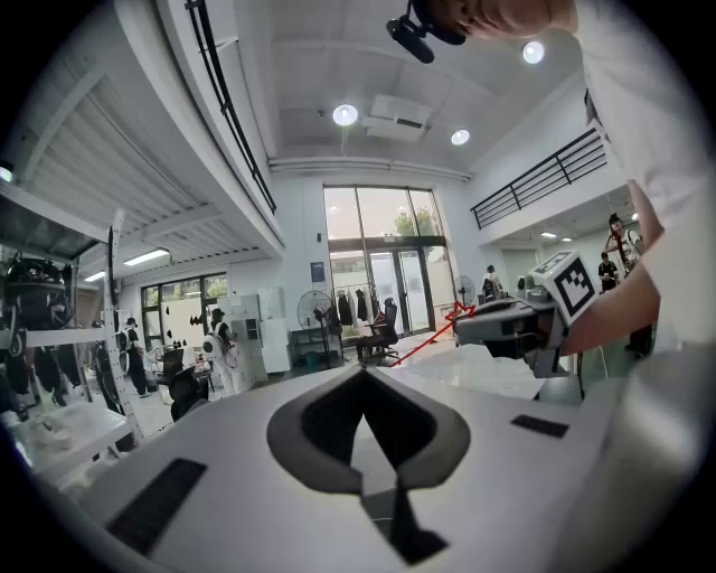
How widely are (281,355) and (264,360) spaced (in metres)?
0.362

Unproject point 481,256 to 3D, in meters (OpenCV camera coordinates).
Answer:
(3.836, -0.931, 4.719)

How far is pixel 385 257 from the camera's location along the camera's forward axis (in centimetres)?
447.2

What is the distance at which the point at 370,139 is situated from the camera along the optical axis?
12.565 ft

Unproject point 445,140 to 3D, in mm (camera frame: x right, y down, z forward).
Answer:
(2500, -4328, 3791)

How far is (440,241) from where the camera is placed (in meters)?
4.840

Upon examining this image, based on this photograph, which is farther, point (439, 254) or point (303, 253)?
point (439, 254)

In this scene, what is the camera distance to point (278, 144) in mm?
3379

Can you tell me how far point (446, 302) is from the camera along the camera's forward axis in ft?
15.163

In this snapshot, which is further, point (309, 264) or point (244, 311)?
point (309, 264)

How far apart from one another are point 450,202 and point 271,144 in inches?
208.23

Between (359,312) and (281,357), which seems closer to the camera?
(281,357)

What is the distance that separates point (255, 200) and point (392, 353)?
3390mm

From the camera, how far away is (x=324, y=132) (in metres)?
3.504

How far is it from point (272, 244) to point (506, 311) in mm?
3316

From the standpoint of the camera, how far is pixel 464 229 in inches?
186.03

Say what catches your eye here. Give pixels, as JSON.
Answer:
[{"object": "stick", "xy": [416, 348]}]

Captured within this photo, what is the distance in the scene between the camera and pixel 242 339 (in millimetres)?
2819
